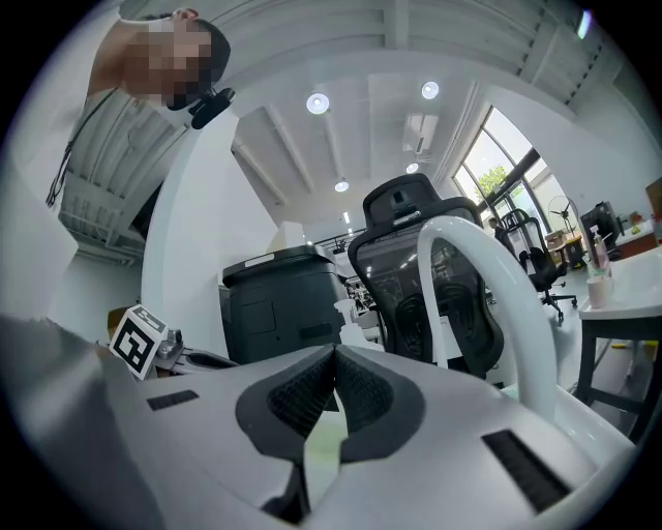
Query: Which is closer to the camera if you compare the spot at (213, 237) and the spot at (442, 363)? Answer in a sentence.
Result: Of the spot at (213, 237) and the spot at (442, 363), the camera is closer to the spot at (442, 363).
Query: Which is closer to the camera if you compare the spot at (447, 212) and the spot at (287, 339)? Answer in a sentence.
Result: Of the spot at (447, 212) and the spot at (287, 339), the camera is closer to the spot at (447, 212).
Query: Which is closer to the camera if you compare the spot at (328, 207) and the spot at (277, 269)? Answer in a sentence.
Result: Of the spot at (328, 207) and the spot at (277, 269), the camera is closer to the spot at (277, 269).
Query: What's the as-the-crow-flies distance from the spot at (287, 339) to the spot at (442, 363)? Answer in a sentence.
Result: Going straight from the spot at (287, 339) to the spot at (442, 363) covers 51.4 cm.
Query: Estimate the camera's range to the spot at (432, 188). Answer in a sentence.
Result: As far as I can tell, the spot at (432, 188) is 51.3 cm from the camera.
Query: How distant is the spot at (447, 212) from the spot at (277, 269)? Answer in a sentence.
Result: The segment joining the spot at (277, 269) and the spot at (447, 212) has a length of 66.0 cm.
